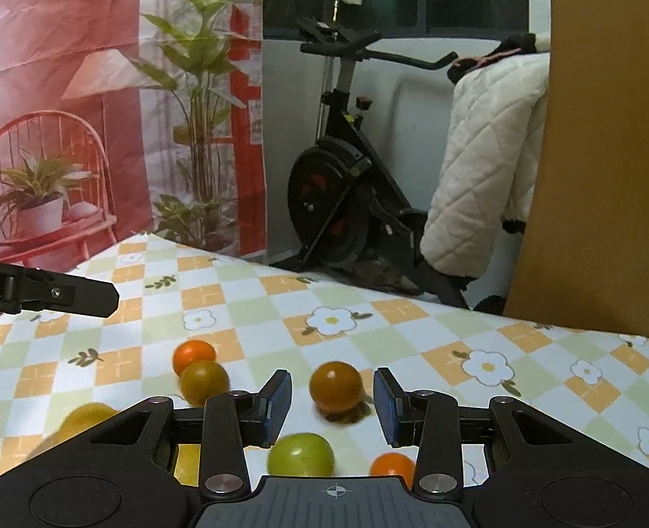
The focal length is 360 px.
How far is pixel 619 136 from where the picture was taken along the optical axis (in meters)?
0.345

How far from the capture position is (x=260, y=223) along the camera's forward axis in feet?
4.065

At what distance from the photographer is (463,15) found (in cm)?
108.5

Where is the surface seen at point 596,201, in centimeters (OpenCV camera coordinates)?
(37.8, -9.6, 40.1)

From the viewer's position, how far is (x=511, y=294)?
56.3 centimetres

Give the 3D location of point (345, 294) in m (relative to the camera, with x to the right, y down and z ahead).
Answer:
(0.027, 0.038, 0.468)

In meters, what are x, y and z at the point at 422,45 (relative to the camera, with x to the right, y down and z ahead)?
(0.348, -0.812, 1.133)

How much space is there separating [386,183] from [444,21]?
77.1cm

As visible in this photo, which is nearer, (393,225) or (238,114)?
(393,225)

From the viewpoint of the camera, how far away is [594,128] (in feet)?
1.219

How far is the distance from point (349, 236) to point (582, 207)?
0.937 meters

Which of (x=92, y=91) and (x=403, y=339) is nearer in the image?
(x=403, y=339)

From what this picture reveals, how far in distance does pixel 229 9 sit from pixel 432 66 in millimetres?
686

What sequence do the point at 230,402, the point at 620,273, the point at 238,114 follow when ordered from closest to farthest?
1. the point at 230,402
2. the point at 620,273
3. the point at 238,114

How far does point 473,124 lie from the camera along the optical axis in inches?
25.83

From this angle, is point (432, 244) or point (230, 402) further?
point (432, 244)

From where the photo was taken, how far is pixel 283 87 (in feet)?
4.691

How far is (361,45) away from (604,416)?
905mm

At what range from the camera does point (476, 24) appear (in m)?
1.059

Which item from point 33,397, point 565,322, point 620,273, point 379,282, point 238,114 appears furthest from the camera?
point 379,282

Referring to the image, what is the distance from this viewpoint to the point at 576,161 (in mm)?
410

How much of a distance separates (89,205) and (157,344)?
722 mm

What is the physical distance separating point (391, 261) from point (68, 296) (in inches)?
44.99
